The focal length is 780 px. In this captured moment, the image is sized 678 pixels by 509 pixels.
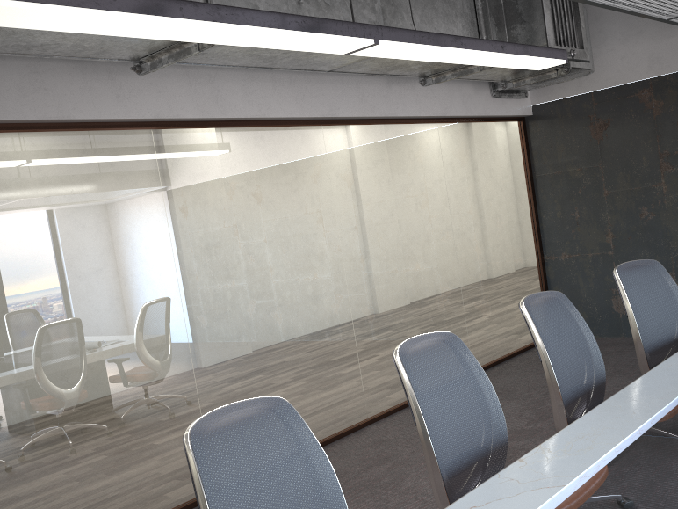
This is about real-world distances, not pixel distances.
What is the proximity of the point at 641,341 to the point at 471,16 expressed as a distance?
2.86 m

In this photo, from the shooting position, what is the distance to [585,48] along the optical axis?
20.8 feet

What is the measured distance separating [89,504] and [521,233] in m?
5.28

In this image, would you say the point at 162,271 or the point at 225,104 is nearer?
the point at 162,271

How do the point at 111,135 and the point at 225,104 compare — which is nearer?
the point at 111,135

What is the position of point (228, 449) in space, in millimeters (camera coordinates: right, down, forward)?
(-312, 553, 2210)

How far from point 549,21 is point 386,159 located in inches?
67.0

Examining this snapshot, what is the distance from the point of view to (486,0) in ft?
19.2

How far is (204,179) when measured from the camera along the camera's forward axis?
17.2 feet

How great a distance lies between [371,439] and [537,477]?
341 cm

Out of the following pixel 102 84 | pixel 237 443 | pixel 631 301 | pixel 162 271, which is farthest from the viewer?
pixel 162 271

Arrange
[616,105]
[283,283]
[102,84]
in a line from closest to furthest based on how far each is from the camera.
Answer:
[102,84], [283,283], [616,105]

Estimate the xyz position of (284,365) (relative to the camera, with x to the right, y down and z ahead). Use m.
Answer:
(-0.39, 0.80, 5.61)

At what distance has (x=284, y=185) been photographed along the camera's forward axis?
5765 mm

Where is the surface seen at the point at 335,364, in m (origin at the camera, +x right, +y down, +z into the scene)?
(-0.03, 0.85, 5.99)

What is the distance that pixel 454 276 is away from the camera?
724cm

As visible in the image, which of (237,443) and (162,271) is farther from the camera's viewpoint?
(162,271)

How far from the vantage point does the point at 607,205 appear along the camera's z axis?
25.9 ft

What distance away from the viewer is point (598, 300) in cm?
808

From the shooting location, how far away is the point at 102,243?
4.66 meters

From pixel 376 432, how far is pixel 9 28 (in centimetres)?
385

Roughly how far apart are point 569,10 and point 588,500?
16.4 feet

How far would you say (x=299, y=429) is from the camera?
7.86 feet
